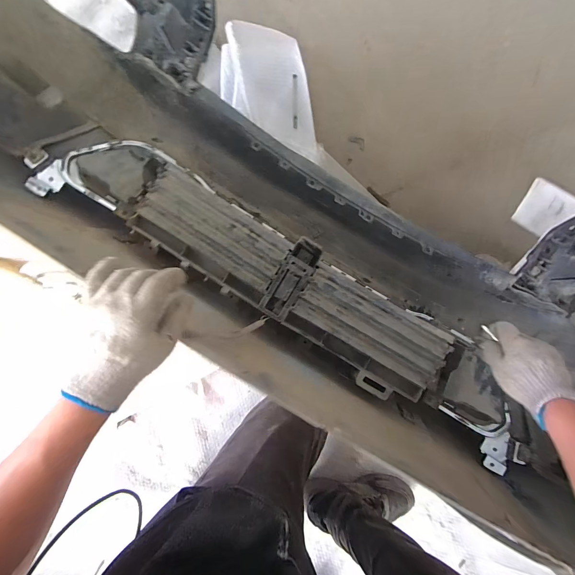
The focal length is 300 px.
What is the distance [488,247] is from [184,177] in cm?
78.1

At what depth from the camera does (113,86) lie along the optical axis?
2.262ft

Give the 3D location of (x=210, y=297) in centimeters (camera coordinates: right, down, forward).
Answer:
(-17.5, 2.3, 67.7)

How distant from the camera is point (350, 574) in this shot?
27.47 inches

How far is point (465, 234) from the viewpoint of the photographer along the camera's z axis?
0.81 m

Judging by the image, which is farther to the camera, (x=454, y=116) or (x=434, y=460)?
(x=454, y=116)

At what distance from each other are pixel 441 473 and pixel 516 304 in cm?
40.9

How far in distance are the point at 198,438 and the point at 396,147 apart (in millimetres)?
902

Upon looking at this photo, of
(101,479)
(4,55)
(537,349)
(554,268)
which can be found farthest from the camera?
(101,479)

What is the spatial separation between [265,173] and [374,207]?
0.28 m

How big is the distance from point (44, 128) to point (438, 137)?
888 mm

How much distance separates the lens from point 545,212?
2.556ft

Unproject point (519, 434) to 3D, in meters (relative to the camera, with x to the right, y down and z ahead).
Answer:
(0.488, 0.310, 0.628)

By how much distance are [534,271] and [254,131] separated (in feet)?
2.17

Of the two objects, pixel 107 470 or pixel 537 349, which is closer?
pixel 537 349

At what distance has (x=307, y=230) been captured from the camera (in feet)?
2.56

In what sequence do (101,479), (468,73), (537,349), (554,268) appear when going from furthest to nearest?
(468,73) → (101,479) → (554,268) → (537,349)

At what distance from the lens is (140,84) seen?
2.264 ft

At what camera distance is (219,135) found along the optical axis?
0.71 m

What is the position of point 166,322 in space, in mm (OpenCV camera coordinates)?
(-128, 37, 315)

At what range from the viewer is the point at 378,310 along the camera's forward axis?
1.905ft

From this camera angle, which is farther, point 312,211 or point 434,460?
point 312,211

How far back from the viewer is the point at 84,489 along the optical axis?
71.0 cm
